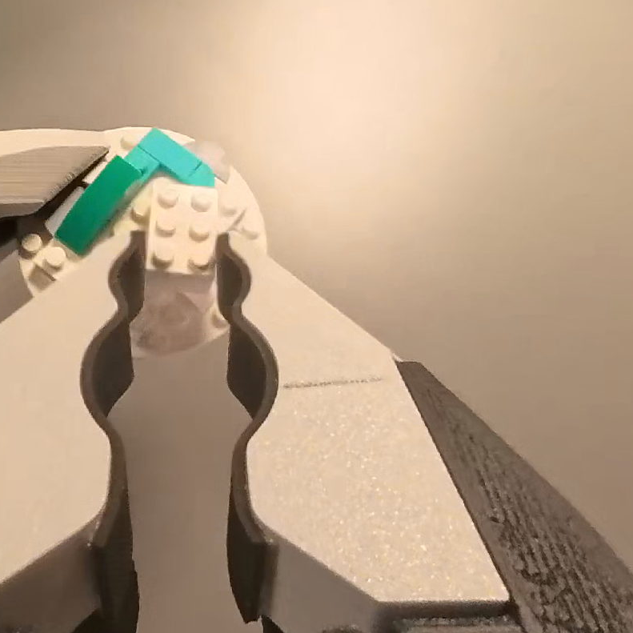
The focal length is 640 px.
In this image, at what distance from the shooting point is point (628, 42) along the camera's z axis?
31.2 cm

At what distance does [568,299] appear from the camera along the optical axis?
26.7 centimetres

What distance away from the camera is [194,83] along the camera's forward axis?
0.259 metres

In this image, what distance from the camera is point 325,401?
9.1cm

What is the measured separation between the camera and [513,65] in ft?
0.970

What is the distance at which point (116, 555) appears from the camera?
0.190m
